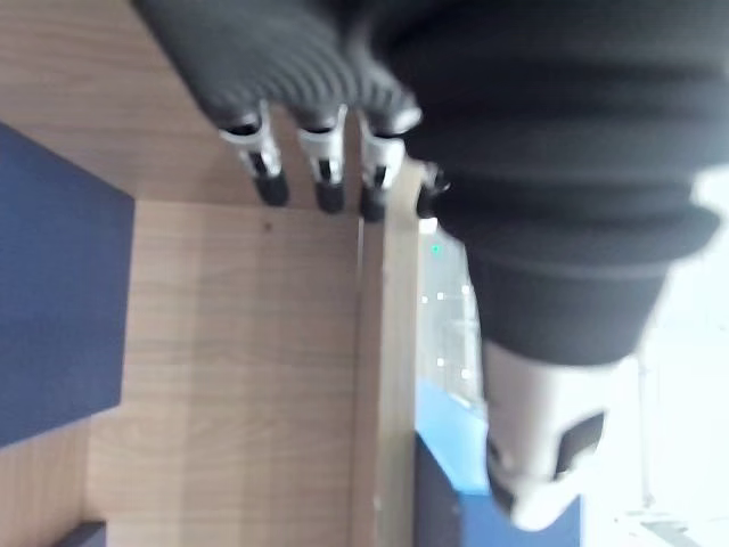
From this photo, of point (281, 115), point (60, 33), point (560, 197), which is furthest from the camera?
point (281, 115)

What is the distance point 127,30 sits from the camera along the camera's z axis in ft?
0.589

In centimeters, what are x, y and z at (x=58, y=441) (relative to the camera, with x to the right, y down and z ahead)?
(-38.7, 19.4, 42.2)

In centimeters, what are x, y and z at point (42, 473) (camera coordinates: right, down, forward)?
(-38.8, 22.3, 39.9)

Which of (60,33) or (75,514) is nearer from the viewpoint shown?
(60,33)

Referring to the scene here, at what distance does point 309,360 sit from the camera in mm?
495

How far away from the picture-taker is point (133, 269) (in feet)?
1.605

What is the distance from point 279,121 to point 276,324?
0.994 feet

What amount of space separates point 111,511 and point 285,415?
0.261 metres

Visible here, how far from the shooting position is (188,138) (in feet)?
0.974

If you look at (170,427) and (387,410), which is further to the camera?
(170,427)

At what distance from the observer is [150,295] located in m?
0.488

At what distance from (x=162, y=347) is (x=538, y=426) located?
0.541 m

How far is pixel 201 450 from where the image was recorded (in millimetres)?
476

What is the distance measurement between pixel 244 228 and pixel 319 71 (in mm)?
475

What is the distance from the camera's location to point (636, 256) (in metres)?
0.040

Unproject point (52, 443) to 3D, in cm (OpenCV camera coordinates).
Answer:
(-38.6, 19.3, 41.3)

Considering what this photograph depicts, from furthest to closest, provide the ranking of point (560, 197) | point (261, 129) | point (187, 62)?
point (261, 129) → point (187, 62) → point (560, 197)

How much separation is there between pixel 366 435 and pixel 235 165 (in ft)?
0.998

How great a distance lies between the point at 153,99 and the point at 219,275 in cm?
28.7

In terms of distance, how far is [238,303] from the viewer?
0.495m

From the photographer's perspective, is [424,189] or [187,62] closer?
[187,62]

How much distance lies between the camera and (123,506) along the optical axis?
0.464 m
